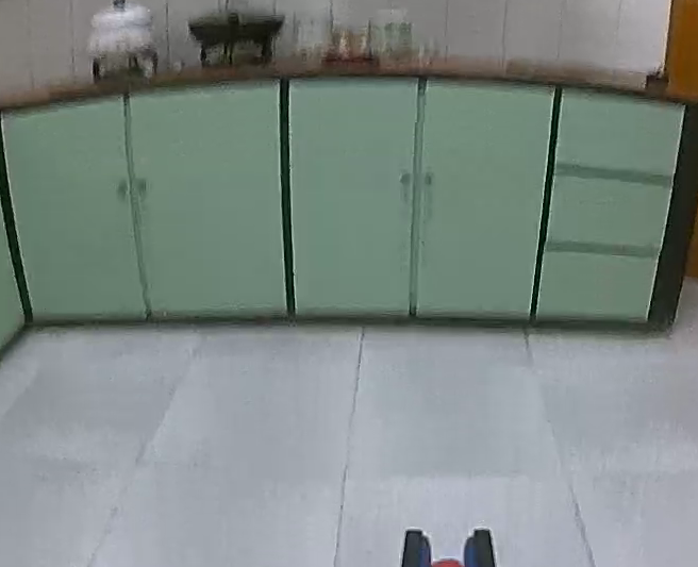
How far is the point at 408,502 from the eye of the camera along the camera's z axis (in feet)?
4.248

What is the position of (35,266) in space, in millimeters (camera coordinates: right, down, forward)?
(-1049, -92, 2014)

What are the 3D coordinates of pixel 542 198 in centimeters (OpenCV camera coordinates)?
(53.8, -25.2, 179.4)

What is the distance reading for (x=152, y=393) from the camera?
5.649 feet

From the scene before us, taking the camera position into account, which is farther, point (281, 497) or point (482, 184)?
point (482, 184)

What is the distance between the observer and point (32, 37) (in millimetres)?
2226

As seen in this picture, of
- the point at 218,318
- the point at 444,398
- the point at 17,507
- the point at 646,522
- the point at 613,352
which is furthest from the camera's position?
the point at 218,318

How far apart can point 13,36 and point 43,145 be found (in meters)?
0.785

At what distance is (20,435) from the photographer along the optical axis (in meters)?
1.551

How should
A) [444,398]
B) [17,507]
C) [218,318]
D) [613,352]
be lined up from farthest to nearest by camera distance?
1. [218,318]
2. [613,352]
3. [444,398]
4. [17,507]

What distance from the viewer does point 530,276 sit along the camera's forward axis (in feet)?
6.208

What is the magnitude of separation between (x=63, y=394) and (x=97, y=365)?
0.531 ft

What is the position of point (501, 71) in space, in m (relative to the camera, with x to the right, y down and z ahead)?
(0.400, -0.597, 1.715)

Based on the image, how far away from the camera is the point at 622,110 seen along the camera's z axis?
1.667 metres

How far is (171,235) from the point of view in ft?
6.356

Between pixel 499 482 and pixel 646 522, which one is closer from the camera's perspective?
pixel 646 522

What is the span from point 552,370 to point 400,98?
868 mm

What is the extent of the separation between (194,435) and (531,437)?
2.692 ft

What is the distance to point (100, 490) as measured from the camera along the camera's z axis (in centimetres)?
135.4

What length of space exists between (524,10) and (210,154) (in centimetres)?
116.3

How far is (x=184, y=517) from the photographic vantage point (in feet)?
4.175

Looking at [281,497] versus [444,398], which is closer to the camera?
[281,497]

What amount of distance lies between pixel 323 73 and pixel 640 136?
888 millimetres
